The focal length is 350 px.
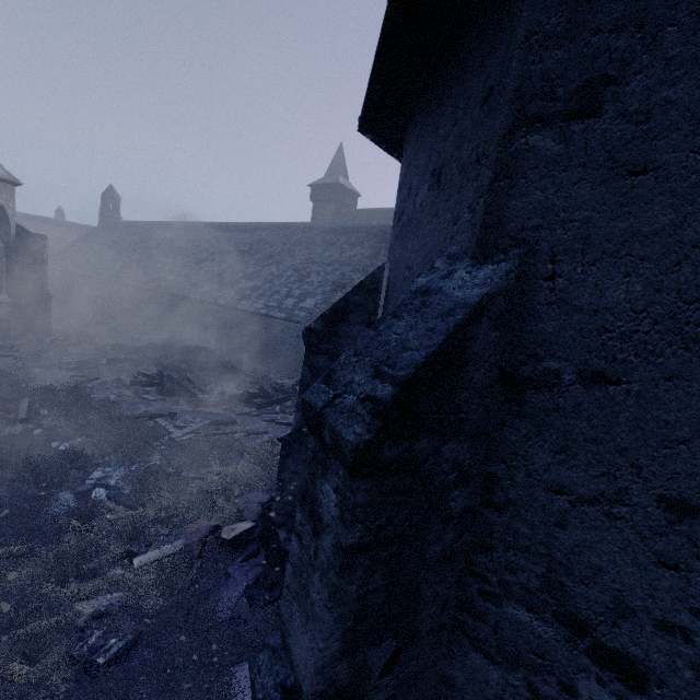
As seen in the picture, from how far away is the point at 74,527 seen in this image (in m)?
6.07

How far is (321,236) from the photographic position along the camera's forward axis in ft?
76.4

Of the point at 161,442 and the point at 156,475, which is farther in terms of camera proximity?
the point at 161,442

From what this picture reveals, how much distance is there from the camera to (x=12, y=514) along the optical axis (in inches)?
250

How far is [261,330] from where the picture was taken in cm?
1944

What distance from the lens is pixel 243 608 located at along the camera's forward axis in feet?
15.8

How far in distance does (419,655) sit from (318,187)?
4105cm

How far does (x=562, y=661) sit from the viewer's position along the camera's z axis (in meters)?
2.12

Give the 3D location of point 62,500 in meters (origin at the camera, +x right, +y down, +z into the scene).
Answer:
(-5.55, 2.91, 6.77)

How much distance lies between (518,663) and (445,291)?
2.45m

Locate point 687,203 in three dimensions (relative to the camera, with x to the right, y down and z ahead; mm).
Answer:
(1623, -702, 1684)

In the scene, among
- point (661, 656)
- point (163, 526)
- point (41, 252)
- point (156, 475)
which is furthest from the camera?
point (41, 252)

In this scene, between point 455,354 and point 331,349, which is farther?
point 331,349

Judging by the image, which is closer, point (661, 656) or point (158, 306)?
point (661, 656)

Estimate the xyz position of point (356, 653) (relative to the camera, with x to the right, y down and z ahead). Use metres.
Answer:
(0.04, 1.80, 2.07)

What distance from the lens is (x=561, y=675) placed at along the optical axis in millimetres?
2133

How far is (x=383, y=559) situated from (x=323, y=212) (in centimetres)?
3981

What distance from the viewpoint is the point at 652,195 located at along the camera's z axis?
1753mm

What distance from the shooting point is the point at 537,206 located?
2039 mm

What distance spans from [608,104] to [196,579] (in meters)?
6.76

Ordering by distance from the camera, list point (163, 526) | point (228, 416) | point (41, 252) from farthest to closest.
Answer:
point (41, 252) → point (228, 416) → point (163, 526)

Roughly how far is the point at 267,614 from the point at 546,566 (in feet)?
13.7

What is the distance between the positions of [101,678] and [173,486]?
3.54 meters
